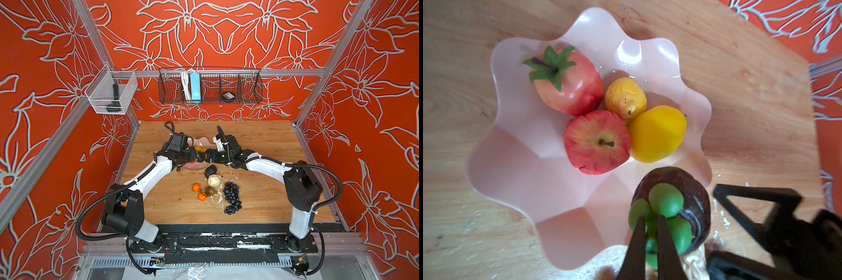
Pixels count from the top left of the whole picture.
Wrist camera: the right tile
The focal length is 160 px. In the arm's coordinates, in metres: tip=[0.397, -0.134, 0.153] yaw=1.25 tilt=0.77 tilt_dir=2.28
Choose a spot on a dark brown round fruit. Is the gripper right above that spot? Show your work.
Dark brown round fruit: at (692, 193)
Going straight down, the gripper lands at: (608, 193)
Offset right in the image ≈ 0.030 m
Offset up in the image ≈ 0.014 m
Image right, in the arm's axes = (cos(yaw), sin(yaw)) = (cos(1.25), sin(1.25)) = (0.315, 0.949)
Image up, in the arm's axes = (-sin(yaw), cos(yaw)) = (-0.949, 0.315)
Move = offset right × image right + offset up × image up = 0.030 × (0.315, 0.949) + 0.014 × (-0.949, 0.315) = (-0.004, 0.033) m
Goal = tip + move = (0.397, -0.134) + (-0.004, 0.033) = (0.393, -0.101) m
Length of the move = √((-0.004)² + 0.033²) = 0.033 m
Lined up (within 0.02 m)? 0.033 ≥ 0.02, so no
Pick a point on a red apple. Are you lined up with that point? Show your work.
Red apple: at (597, 143)
Going straight down, the gripper lands at: (608, 193)
Offset right in the image ≈ -0.025 m
Offset up in the image ≈ 0.052 m
Image right, in the arm's axes = (cos(yaw), sin(yaw)) = (cos(1.25), sin(1.25)) = (0.315, 0.949)
Image up, in the arm's axes = (-sin(yaw), cos(yaw)) = (-0.949, 0.315)
Move = offset right × image right + offset up × image up = -0.025 × (0.315, 0.949) + 0.052 × (-0.949, 0.315) = (-0.057, -0.007) m
Goal = tip + move = (0.397, -0.134) + (-0.057, -0.007) = (0.340, -0.141) m
Length of the move = √((-0.057)² + (-0.007)²) = 0.057 m
Lined up (within 0.02 m)? 0.057 ≥ 0.02, so no
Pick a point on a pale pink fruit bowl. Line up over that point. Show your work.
Pale pink fruit bowl: at (519, 169)
Going straight down, the gripper lands at: (608, 193)
Offset right in the image ≈ -0.087 m
Offset up in the image ≈ 0.029 m
Image right, in the arm's axes = (cos(yaw), sin(yaw)) = (cos(1.25), sin(1.25)) = (0.315, 0.949)
Image up, in the arm's axes = (-sin(yaw), cos(yaw)) = (-0.949, 0.315)
Move = offset right × image right + offset up × image up = -0.087 × (0.315, 0.949) + 0.029 × (-0.949, 0.315) = (-0.055, -0.073) m
Goal = tip + move = (0.397, -0.134) + (-0.055, -0.073) = (0.342, -0.207) m
Length of the move = √((-0.055)² + (-0.073)²) = 0.091 m
Lined up already (within 0.02 m)? 0.091 ≥ 0.02, so no
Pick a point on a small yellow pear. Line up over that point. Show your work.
Small yellow pear: at (625, 96)
Going straight down, the gripper lands at: (608, 193)
Offset right in the image ≈ 0.006 m
Offset up in the image ≈ 0.105 m
Image right, in the arm's axes = (cos(yaw), sin(yaw)) = (cos(1.25), sin(1.25)) = (0.315, 0.949)
Image up, in the arm's axes = (-sin(yaw), cos(yaw)) = (-0.949, 0.315)
Move = offset right × image right + offset up × image up = 0.006 × (0.315, 0.949) + 0.105 × (-0.949, 0.315) = (-0.098, 0.039) m
Goal = tip + move = (0.397, -0.134) + (-0.098, 0.039) = (0.299, -0.095) m
Length of the move = √((-0.098)² + 0.039²) = 0.105 m
Lined up already (within 0.02 m)? 0.105 ≥ 0.02, so no
